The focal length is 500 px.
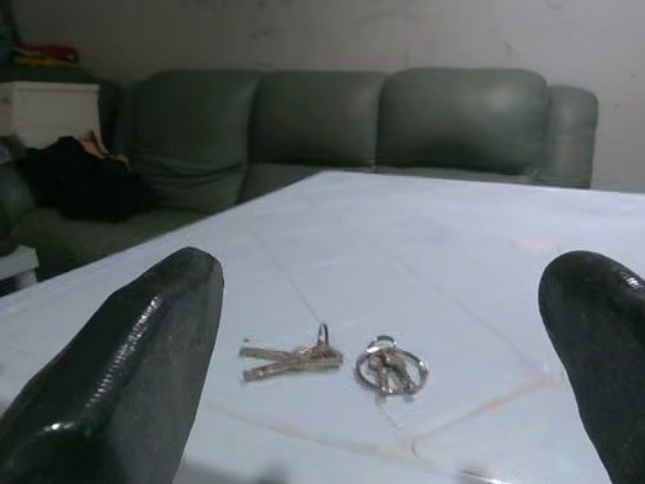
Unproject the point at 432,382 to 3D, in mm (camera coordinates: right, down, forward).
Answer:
(61, 78, 275)

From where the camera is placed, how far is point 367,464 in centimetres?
21.7

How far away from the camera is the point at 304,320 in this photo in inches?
13.67

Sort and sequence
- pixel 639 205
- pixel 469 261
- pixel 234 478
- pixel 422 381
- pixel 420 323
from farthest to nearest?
pixel 639 205 > pixel 469 261 > pixel 420 323 > pixel 422 381 > pixel 234 478

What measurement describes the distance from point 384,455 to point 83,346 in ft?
0.613

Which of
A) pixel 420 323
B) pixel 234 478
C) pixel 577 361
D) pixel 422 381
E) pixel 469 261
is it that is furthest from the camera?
pixel 469 261

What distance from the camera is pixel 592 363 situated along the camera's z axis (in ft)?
0.272

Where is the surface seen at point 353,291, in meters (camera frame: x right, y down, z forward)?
(0.025, 0.040, 0.402)

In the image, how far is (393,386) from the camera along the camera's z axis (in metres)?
0.270

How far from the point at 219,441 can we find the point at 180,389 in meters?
0.169

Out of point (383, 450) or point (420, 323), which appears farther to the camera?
point (420, 323)

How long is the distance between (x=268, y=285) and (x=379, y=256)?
12.4cm

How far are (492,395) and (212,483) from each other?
14.9 centimetres

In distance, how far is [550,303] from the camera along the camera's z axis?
0.099 m

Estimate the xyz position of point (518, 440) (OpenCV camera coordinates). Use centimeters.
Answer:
(9.3, 9.4, 23.3)

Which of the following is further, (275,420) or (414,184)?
(414,184)

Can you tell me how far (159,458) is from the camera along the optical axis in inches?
2.81

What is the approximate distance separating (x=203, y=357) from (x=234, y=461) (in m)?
0.147

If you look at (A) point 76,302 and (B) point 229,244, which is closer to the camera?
(A) point 76,302

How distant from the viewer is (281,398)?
0.263 metres

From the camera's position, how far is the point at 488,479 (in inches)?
8.26

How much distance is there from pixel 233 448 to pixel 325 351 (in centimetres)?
9.0

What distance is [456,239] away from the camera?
0.549 meters
